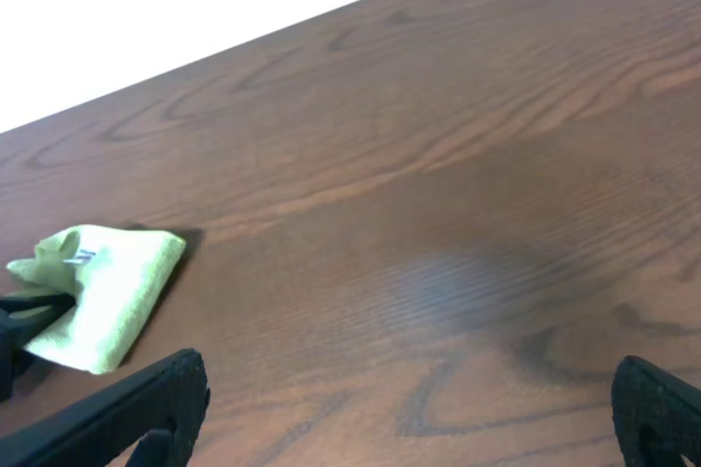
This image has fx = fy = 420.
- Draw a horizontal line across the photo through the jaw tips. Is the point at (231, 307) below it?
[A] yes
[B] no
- B
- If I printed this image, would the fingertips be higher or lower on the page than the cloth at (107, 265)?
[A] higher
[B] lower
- B
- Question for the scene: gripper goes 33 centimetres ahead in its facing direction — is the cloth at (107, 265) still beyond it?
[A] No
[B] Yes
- A
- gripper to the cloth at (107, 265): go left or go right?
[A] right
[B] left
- B
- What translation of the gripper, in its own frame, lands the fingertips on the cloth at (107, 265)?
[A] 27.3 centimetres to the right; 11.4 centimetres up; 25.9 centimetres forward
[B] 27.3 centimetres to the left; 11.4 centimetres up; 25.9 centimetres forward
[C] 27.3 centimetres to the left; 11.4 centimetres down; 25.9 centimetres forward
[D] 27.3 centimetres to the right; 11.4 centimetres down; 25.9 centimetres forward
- C
